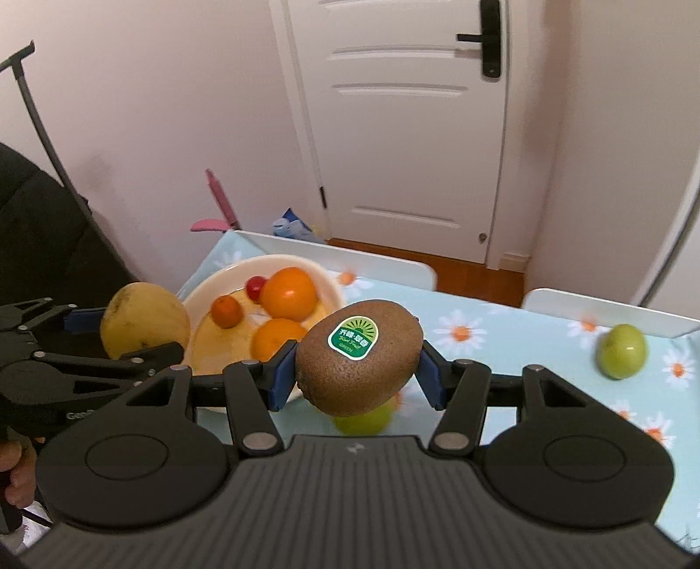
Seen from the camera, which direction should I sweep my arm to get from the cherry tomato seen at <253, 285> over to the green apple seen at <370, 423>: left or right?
right
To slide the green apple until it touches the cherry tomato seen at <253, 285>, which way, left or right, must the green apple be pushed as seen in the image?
left
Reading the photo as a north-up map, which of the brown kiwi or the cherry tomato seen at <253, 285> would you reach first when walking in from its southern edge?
the brown kiwi
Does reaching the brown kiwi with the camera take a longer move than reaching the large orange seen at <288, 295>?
no
